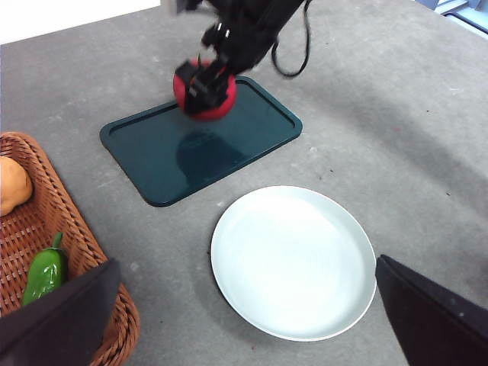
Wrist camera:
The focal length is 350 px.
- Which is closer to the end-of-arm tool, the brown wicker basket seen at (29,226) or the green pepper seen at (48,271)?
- The green pepper.
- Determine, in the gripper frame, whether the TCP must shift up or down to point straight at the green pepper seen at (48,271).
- Down.
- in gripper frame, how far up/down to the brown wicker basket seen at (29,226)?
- Down by 10.7 cm.
